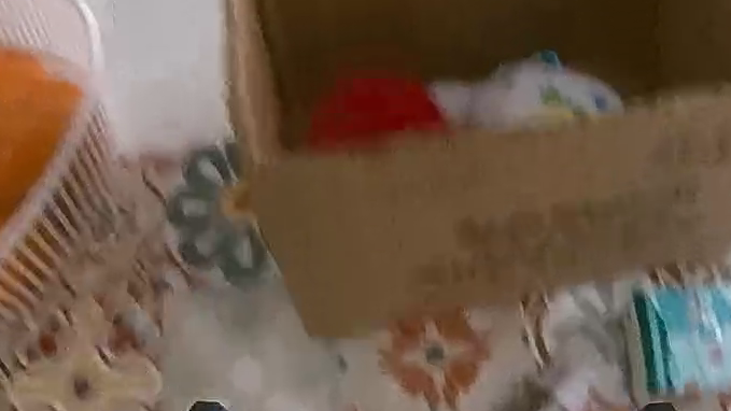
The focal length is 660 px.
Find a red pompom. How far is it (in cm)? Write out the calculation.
Position in the image: (364, 110)
Endpoints: (311, 118), (431, 97)
Apparent size = √((431 − 311)² + (118 − 97)²) = 122 px
Physical size ≈ 5.6 cm
Depth = focal length × physical size / apparent size = 660 × 5.6 / 122 = 30.3 cm
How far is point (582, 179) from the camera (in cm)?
22.7
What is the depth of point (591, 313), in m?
0.328
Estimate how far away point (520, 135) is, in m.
0.194
